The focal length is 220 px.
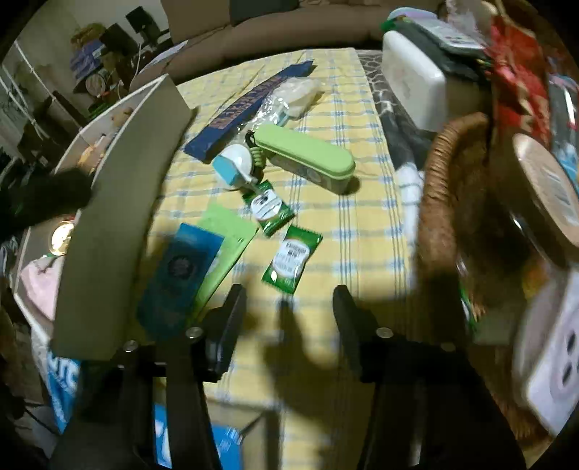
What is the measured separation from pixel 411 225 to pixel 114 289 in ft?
1.036

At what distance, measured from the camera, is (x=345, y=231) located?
19.6 cm

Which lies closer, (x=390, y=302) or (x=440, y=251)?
(x=440, y=251)

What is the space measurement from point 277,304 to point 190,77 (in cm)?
116.1

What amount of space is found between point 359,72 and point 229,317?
422 mm

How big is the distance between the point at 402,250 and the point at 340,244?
2.19 inches

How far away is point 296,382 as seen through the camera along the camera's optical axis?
0.151m

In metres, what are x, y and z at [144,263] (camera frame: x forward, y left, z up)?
(0.232, 0.174, -0.036)

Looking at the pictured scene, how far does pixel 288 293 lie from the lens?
184 mm

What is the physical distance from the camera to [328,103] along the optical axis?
0.919 feet

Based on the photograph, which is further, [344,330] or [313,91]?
[313,91]

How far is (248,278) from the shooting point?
19.9cm

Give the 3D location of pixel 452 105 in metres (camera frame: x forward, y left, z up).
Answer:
(0.163, -0.182, 0.142)

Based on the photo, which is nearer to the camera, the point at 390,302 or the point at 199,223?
the point at 390,302

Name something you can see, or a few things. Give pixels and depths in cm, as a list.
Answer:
- green sheet [224,235]: 22.3 cm
- green case [311,159]: 19.0 cm
- blue wipes pack [181,271]: 21.4 cm
- long blue bar [250,109]: 29.2 cm

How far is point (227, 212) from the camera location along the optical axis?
23.5 cm

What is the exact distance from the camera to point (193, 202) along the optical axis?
253mm

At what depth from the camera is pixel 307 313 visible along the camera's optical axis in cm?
17.4
